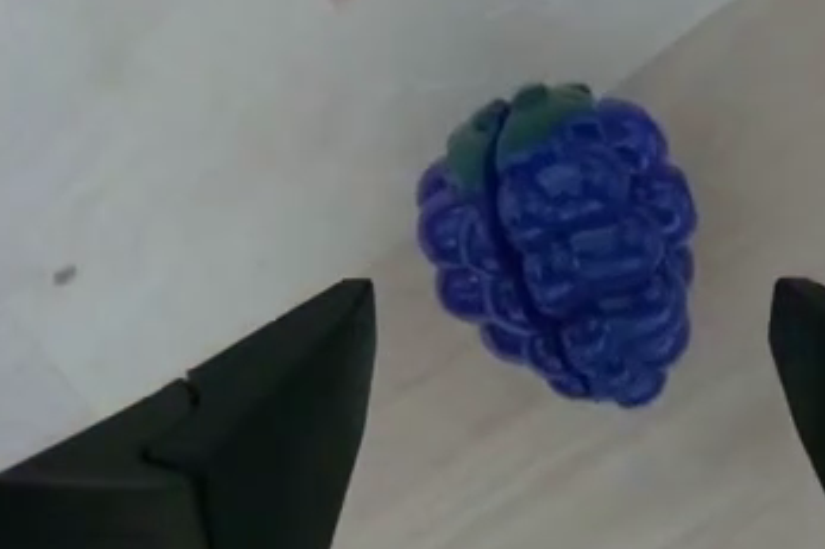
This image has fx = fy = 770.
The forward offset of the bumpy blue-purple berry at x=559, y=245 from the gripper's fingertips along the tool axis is 1.4 cm.
